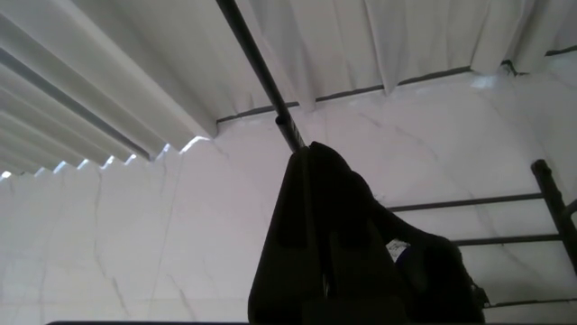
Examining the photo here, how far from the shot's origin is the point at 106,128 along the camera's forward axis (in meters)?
1.493

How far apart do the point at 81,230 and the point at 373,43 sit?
1.758 metres

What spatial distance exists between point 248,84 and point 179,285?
38.71 inches

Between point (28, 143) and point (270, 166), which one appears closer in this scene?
point (270, 166)

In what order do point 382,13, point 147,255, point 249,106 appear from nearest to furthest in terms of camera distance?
point 382,13
point 147,255
point 249,106

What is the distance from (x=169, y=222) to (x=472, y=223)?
1306 mm

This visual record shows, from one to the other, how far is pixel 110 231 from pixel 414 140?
1.560 m

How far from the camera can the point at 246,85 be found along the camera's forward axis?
4.837 ft

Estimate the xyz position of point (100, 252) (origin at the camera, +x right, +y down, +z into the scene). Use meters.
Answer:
(-0.945, 0.446, 1.482)

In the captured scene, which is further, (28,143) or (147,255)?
(28,143)

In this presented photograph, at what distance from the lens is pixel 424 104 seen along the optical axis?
1.326 m

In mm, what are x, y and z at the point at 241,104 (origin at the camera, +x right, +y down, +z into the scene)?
(-243, -322, 1574)

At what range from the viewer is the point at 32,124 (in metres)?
1.499

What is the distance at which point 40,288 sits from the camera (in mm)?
1485

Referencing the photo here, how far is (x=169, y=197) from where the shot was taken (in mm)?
1511

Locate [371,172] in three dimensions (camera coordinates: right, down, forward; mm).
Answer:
(362, 36, 1247)

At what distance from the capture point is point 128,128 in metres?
1.503

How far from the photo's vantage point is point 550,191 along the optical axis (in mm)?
990

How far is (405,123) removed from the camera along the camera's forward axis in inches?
51.66

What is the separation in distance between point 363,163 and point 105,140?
137.3 cm

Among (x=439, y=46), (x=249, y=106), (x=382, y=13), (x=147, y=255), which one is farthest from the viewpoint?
(x=249, y=106)

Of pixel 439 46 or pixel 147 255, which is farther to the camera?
pixel 147 255

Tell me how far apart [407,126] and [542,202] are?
0.542 metres
